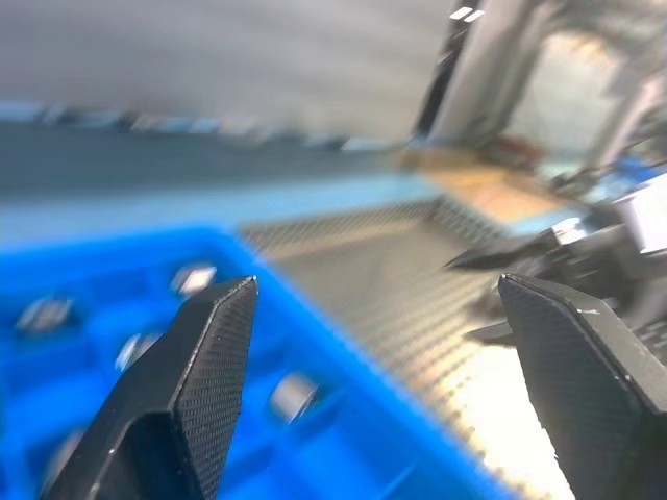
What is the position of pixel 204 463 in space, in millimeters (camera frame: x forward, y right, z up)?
(69, -22, -36)

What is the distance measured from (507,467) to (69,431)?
267 millimetres

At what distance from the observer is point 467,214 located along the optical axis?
62.5cm

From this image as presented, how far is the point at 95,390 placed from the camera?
0.226 meters

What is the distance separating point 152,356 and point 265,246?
0.367 m

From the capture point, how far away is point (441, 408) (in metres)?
0.312

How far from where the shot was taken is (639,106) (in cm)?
89.3

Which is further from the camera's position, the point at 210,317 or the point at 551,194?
the point at 551,194

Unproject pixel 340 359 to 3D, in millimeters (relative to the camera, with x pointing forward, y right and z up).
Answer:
(256, 5, -68)

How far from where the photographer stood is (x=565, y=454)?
7.7 centimetres

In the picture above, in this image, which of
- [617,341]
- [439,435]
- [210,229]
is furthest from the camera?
[210,229]

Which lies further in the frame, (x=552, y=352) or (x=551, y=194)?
(x=551, y=194)

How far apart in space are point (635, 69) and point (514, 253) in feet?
3.081

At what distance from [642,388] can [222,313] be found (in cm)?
7.3

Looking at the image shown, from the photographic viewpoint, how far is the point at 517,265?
290mm

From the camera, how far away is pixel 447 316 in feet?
1.404

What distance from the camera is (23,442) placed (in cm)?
18.6

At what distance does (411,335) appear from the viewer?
15.12 inches

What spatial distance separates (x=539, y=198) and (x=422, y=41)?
43.7cm

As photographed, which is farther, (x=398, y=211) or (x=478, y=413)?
(x=398, y=211)

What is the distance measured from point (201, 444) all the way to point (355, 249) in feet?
1.439

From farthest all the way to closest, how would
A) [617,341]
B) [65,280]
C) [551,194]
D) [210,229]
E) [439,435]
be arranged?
[551,194]
[210,229]
[65,280]
[439,435]
[617,341]

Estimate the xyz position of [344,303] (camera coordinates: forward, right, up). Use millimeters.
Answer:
(400, 11, -51)
